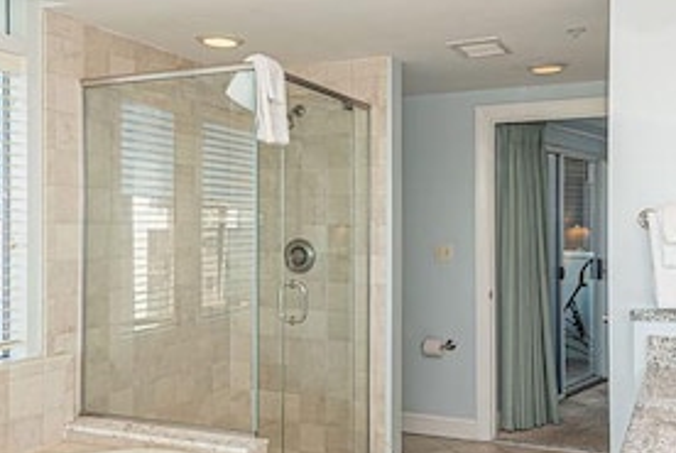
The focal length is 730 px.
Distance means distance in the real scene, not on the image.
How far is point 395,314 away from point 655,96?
1813mm

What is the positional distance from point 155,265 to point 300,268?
66 cm

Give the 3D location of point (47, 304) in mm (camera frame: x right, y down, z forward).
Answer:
(-1168, 315, 2991)

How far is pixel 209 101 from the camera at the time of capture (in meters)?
3.18

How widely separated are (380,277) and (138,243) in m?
1.21

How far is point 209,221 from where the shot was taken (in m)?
3.35

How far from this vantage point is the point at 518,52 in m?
3.59

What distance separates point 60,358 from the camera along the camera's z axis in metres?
3.01

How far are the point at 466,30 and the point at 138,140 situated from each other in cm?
154

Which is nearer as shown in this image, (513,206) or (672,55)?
(672,55)

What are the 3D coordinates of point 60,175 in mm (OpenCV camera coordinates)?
(-1137, -213, 3036)

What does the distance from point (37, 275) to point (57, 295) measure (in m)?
0.12

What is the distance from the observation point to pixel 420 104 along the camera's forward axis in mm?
4832

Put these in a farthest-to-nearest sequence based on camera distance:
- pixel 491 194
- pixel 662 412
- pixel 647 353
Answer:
1. pixel 491 194
2. pixel 647 353
3. pixel 662 412

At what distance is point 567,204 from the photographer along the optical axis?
20.3ft

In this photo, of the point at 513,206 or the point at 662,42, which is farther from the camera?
the point at 513,206

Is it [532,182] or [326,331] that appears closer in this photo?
[326,331]

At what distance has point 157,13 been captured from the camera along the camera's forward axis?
119 inches

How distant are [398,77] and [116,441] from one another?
7.35 feet

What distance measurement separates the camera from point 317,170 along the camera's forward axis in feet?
11.4

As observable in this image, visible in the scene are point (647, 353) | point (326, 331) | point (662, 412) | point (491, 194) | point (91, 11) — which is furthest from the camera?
point (491, 194)

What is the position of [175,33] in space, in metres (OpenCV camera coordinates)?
(-0.74, -0.88, 3.34)

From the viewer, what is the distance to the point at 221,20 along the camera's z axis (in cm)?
313
